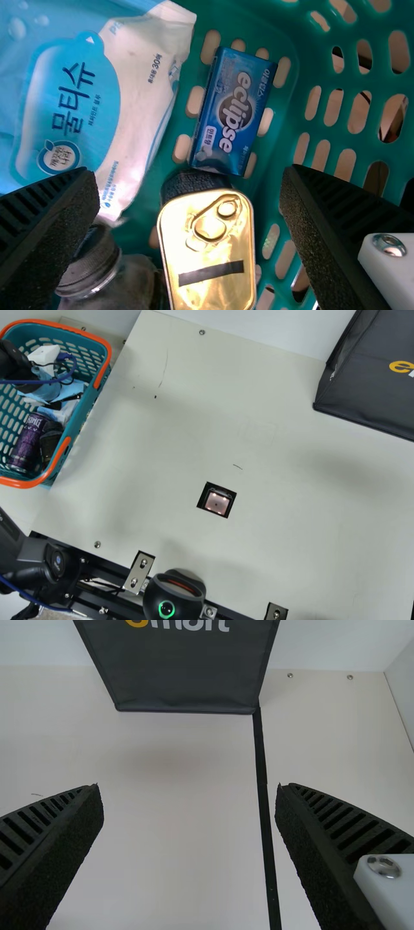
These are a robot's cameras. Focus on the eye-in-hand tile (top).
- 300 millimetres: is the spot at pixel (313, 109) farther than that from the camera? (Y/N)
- N
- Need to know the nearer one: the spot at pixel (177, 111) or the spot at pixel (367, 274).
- the spot at pixel (367, 274)
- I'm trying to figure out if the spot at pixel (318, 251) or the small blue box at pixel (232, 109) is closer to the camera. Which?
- the spot at pixel (318, 251)
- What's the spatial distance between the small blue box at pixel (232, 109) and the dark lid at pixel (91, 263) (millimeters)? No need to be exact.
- 122 millimetres
